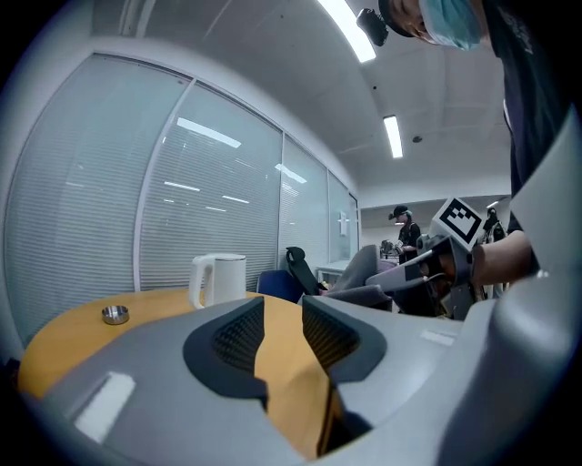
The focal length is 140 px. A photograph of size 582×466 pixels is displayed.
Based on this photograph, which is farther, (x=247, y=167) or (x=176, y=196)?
(x=247, y=167)

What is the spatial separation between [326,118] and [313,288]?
3261mm

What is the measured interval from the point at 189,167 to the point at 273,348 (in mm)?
1106

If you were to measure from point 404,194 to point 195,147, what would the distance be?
4809 mm

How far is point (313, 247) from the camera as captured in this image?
1.830 m

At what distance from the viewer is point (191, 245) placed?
2.557 feet

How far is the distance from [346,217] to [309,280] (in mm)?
2112

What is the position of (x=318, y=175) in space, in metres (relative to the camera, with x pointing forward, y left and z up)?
(2.104, -0.470, 0.915)

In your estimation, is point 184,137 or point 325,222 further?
point 325,222

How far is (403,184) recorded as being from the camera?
3.310m

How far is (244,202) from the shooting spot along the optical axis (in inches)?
43.06

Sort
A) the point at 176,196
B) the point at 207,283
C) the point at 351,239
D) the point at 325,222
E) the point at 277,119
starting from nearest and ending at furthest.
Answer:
the point at 207,283
the point at 176,196
the point at 277,119
the point at 325,222
the point at 351,239

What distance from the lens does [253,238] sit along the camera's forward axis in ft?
3.759

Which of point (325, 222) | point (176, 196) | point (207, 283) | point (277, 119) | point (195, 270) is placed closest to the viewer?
point (195, 270)

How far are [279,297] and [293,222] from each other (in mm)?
814

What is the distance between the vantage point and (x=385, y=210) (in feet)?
13.144

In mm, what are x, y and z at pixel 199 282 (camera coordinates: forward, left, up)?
(325, 248, -141)

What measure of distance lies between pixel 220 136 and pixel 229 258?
1.091 m

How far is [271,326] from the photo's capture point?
0.456 m

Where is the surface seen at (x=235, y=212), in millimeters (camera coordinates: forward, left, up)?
(1036, 424, 150)

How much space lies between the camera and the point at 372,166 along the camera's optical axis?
12.619 feet

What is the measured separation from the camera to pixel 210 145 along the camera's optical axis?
87.0cm

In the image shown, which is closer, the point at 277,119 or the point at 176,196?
the point at 176,196
